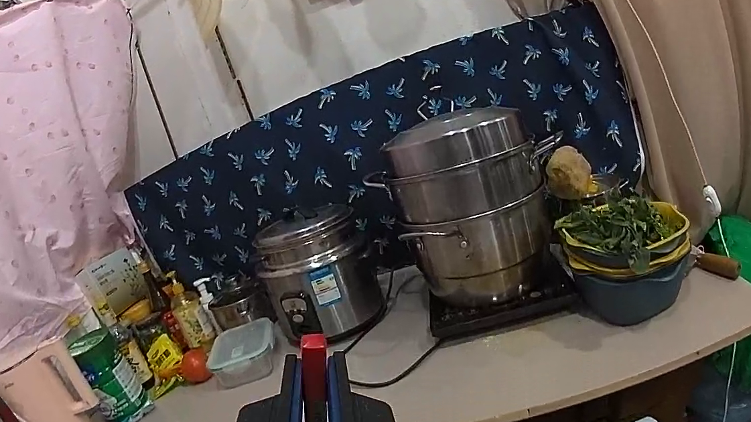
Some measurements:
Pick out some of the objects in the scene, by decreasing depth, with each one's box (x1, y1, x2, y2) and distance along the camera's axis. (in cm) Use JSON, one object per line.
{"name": "red tomato", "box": [180, 348, 211, 384], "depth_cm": 91.1}
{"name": "clear plastic container", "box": [207, 319, 274, 389], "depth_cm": 83.4}
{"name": "silver rice cooker", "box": [253, 204, 385, 344], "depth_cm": 82.6}
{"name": "stainless steel steamer pot", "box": [399, 186, 551, 306], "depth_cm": 64.4}
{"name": "stainless steel steamer pot", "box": [363, 137, 557, 224], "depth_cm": 60.9}
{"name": "stainless steel steamer pot", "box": [381, 107, 530, 179], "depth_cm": 59.3}
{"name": "blue plastic basin", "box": [574, 254, 692, 326], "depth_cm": 49.1}
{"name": "green leafy vegetable", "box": [555, 196, 681, 273], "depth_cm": 46.4}

